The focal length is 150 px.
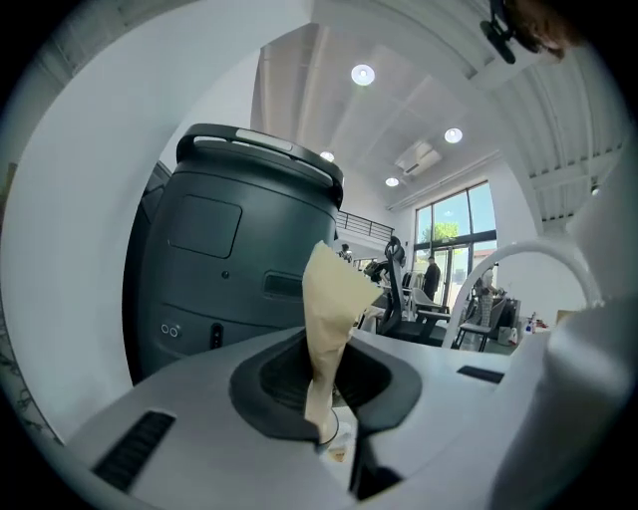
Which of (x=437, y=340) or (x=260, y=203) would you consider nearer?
(x=260, y=203)

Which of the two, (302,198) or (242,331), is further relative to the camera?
(302,198)

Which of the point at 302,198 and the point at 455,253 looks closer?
the point at 302,198

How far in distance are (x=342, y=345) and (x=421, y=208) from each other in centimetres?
721.9

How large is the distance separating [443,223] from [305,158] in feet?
20.532

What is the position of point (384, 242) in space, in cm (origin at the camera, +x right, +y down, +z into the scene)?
(285.9, -54.2, 633.8)

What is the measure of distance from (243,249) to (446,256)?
19.806 feet

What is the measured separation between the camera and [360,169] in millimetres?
5525

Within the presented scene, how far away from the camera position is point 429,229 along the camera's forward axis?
5.083 meters

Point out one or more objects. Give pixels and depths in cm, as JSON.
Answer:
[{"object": "beige toothbrush", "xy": [328, 290], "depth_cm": 7.9}]

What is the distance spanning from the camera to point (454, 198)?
412.6 cm

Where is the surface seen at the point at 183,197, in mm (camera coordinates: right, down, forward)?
(-311, -131, 264)

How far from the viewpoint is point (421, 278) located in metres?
4.744

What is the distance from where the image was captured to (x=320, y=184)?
381 millimetres

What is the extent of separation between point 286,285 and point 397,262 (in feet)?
3.253

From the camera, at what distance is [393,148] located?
13.582 feet

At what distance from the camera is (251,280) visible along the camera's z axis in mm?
306

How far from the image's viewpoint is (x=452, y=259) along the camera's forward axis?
13.455 ft
